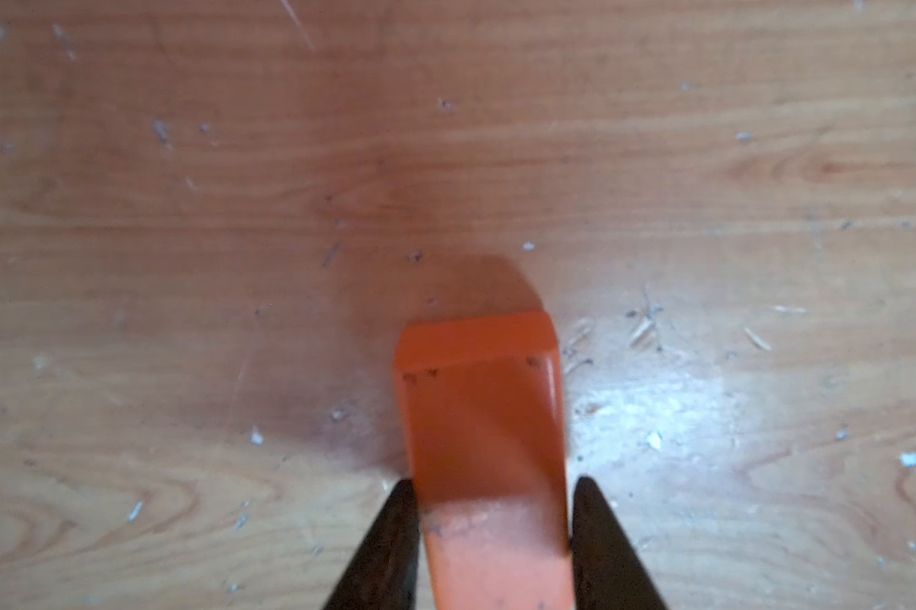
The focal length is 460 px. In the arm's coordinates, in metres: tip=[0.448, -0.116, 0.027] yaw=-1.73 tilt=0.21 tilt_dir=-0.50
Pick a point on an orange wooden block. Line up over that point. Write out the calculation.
Orange wooden block: pixel (481, 414)
Going straight down, the gripper lands at: (496, 501)
Error right in the picture ≈ -0.003 m
Error up in the picture ≈ 0.025 m
Picture right, in the arm's axes = (cos(yaw), sin(yaw)) = (cos(-1.73), sin(-1.73)) = (-0.159, -0.987)
Picture up, in the arm's axes = (-sin(yaw), cos(yaw)) = (0.987, -0.159)
Move = error right × picture right + error up × picture up = -0.003 × (-0.159, -0.987) + 0.025 × (0.987, -0.159) = (0.025, -0.001) m
Goal = tip + move = (0.448, -0.116) + (0.025, -0.001) = (0.473, -0.117) m
Distance to move = √(0.025² + (-0.001)²) = 0.025 m
Lined up to begin with (within 0.02 m)? 0.025 ≥ 0.02, so no
